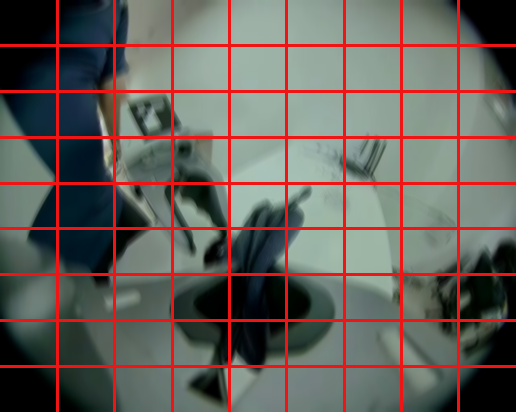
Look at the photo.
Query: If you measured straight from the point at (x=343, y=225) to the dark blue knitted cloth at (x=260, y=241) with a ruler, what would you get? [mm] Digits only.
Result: 324
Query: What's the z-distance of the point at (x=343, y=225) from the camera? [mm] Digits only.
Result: 305
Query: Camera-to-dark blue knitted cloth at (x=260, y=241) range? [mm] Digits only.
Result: 100
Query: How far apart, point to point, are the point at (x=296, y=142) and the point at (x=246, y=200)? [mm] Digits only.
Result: 767
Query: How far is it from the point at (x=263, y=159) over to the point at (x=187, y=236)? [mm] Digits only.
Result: 586
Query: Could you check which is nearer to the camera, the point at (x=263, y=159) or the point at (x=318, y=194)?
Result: point at (x=318, y=194)
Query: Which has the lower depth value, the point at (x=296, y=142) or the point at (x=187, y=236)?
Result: point at (x=187, y=236)
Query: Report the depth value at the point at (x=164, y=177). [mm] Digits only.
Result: 126
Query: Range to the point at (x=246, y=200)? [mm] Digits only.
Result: 372
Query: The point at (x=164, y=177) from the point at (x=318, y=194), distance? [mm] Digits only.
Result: 436
